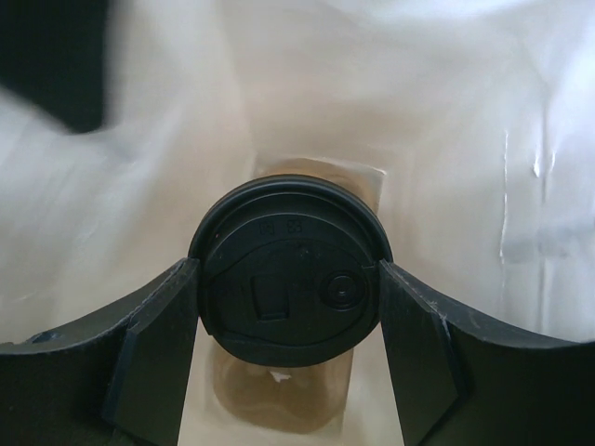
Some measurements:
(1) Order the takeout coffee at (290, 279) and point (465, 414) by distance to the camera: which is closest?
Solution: point (465, 414)
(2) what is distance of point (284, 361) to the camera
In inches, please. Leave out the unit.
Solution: 6.0
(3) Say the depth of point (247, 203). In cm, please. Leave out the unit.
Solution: 14.2
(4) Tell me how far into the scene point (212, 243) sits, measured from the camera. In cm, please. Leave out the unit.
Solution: 14.2
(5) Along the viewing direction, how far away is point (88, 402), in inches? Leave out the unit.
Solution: 2.6
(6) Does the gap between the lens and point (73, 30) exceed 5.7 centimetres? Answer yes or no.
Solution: yes
